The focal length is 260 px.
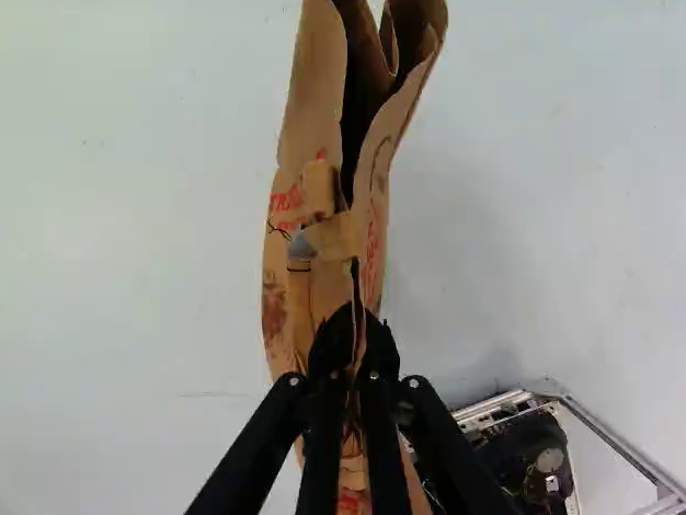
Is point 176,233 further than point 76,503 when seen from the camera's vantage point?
No

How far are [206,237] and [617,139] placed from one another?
2.577 ft

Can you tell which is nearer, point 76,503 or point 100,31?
point 100,31

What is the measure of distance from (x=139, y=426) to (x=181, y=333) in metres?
0.244

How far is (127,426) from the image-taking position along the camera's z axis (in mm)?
550

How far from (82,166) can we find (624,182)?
994 millimetres

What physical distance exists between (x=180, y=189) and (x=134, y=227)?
0.366 feet

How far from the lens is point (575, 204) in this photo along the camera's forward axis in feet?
1.600

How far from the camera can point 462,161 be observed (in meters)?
0.474

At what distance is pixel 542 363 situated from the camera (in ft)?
1.762

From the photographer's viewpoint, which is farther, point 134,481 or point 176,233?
point 134,481

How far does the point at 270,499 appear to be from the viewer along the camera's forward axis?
0.574m

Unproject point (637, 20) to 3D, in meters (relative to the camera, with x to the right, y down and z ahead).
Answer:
(0.533, -0.432, 0.439)

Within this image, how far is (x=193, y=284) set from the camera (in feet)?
1.649

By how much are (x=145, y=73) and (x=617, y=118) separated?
2.738ft

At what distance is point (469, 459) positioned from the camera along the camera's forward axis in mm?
87

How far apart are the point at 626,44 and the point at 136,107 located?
0.867 metres

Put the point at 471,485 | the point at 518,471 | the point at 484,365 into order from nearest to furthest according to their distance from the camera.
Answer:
1. the point at 471,485
2. the point at 518,471
3. the point at 484,365

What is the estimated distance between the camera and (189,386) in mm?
536

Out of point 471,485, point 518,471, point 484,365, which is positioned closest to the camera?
point 471,485

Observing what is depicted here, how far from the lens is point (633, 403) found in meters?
0.557

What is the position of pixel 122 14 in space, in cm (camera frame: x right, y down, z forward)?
(-35.5, -39.1, 43.4)

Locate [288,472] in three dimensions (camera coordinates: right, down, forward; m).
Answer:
(-0.121, 0.481, 0.565)
